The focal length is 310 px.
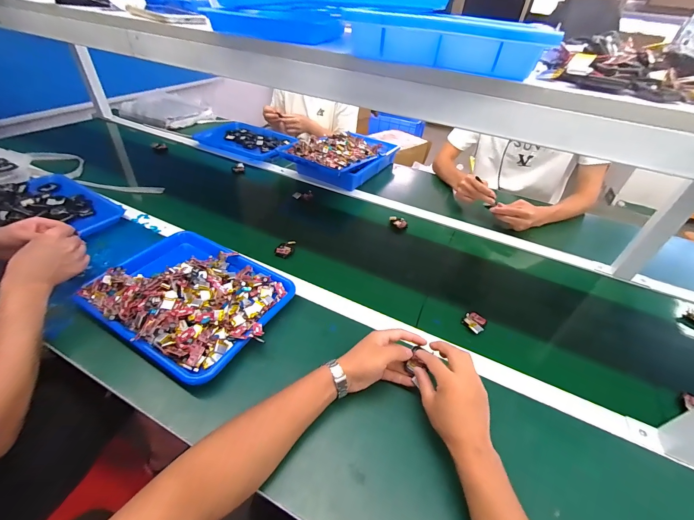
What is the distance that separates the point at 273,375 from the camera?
1.678 feet

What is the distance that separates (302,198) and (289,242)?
208 millimetres

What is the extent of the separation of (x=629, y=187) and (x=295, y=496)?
274.9 cm

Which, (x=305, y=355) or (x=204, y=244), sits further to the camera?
(x=204, y=244)

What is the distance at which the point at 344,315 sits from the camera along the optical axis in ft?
1.981

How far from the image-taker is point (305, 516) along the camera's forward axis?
36.3cm

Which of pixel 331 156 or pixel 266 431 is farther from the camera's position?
pixel 331 156

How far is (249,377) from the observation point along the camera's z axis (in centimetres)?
49.7

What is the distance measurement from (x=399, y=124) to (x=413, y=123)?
0.400ft

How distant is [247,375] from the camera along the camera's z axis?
0.498 metres

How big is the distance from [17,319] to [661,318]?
1222 mm

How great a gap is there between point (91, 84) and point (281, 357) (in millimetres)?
1317

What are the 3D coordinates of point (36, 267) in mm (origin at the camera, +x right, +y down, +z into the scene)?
(-481, 11, 481)

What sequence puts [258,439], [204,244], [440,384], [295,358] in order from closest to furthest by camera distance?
[258,439] < [440,384] < [295,358] < [204,244]

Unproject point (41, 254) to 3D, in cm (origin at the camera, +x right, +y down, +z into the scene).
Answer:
(-48.0, -0.8, 48.7)

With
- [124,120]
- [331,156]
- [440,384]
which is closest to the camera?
[440,384]

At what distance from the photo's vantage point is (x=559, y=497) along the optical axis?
15.53 inches

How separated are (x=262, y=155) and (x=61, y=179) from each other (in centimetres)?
54.5

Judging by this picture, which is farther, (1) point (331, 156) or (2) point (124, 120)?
(2) point (124, 120)

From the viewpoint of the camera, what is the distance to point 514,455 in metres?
0.428

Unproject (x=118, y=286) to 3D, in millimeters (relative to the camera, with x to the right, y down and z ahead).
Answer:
(-410, 48, 557)

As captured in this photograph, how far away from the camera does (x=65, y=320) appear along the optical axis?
543 millimetres

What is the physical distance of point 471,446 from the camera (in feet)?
1.216
